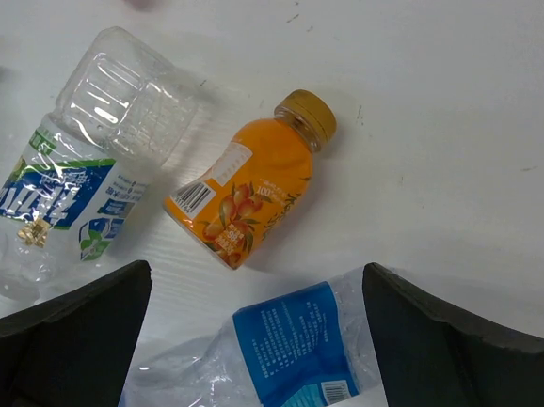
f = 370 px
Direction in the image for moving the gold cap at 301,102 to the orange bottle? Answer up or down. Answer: Down.
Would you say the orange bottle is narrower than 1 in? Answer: Nope.
